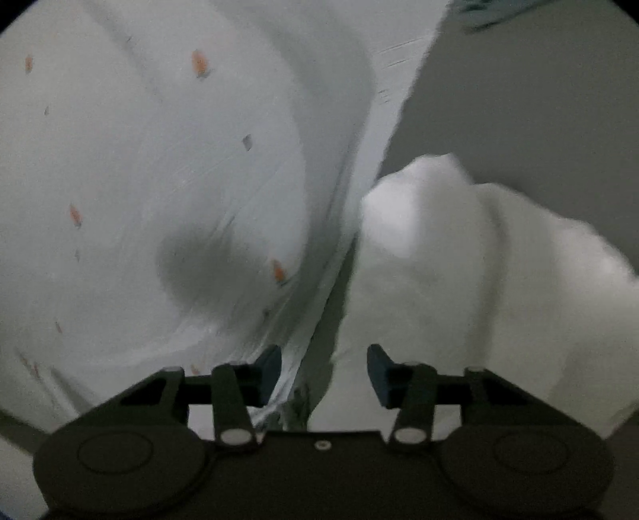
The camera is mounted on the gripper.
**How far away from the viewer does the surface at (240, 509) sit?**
It's about 36 millimeters away.

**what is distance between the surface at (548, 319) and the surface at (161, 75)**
Somewhere around 605 millimeters.

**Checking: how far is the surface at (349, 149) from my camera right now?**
The depth is 503 millimeters.

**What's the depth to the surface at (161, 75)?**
Roughly 363 millimeters from the viewpoint.

